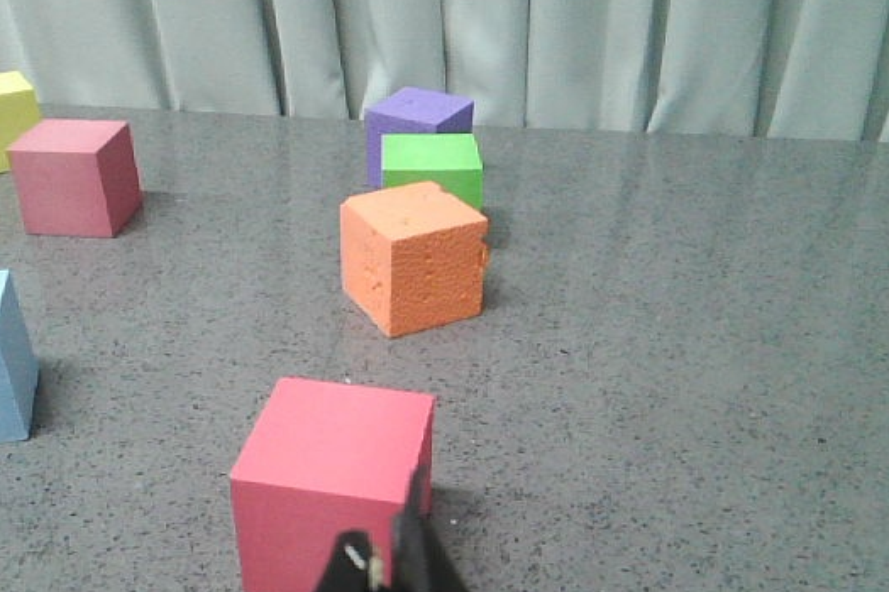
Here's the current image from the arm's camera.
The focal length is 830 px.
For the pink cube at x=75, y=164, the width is 8.2cm.
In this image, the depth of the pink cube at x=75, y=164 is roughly 53.9cm.
